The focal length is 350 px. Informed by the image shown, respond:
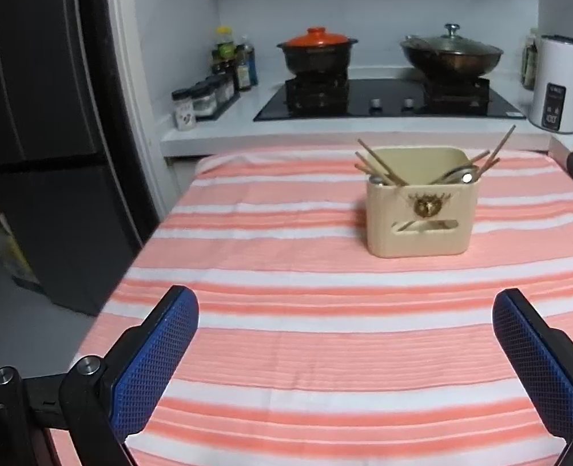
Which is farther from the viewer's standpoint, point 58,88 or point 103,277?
point 103,277

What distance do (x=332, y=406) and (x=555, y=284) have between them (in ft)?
1.155

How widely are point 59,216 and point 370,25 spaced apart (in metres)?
1.342

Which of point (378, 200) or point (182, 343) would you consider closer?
point (182, 343)

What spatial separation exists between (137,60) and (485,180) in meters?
0.864

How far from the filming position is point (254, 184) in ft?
2.449

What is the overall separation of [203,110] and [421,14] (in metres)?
0.853

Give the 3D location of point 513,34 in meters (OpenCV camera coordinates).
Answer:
(0.848, -0.745, 0.980)

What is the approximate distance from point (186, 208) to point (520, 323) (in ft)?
2.244

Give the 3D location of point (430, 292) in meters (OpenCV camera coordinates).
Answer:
(0.191, 0.084, 0.445)

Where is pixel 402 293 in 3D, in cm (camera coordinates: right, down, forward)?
(15.4, 8.5, 45.4)

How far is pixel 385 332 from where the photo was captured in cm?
40.8

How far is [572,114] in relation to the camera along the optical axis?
620mm

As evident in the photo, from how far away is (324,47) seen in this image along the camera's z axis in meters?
0.896

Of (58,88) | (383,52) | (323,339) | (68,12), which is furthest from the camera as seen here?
(383,52)

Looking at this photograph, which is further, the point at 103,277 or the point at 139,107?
the point at 103,277

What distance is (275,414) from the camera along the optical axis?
0.344m

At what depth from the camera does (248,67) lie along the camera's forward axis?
120.6cm

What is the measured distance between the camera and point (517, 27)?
958mm

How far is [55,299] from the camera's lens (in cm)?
151.7

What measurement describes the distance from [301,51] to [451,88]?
18.08 inches

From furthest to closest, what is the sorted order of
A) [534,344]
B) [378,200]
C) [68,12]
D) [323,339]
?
[68,12]
[378,200]
[323,339]
[534,344]

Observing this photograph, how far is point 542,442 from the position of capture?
242 millimetres
